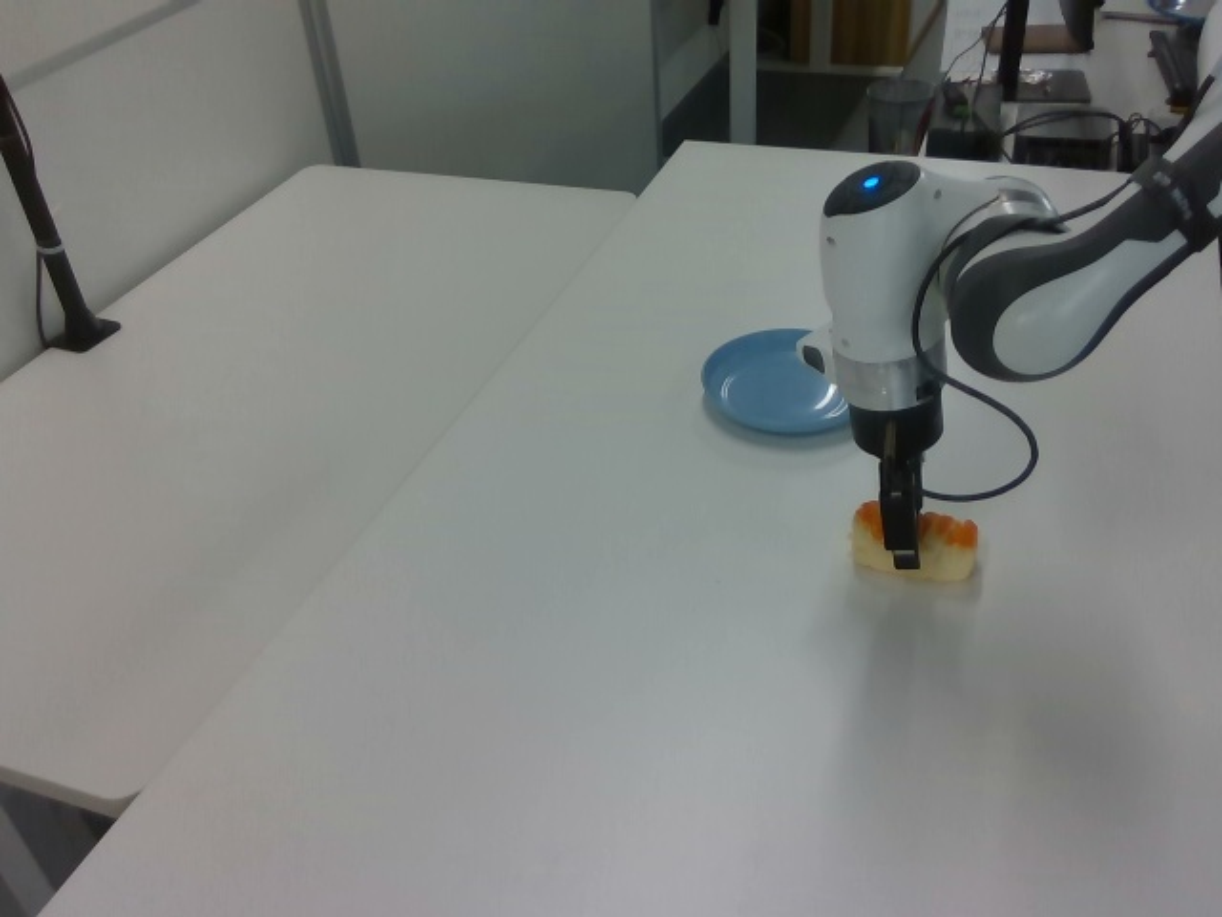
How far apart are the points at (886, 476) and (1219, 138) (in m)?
0.355
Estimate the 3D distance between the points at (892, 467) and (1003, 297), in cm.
22.3
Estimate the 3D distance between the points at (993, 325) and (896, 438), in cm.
18.1
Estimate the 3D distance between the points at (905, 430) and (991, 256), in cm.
18.5
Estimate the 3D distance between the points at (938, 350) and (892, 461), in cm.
10.4
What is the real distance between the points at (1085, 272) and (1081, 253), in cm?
1.3
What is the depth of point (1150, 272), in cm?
75.8
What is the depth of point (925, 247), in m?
0.840
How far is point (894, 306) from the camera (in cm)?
85.4
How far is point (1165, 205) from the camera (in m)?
0.735
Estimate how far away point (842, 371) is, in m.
0.918
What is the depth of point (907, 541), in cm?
96.4
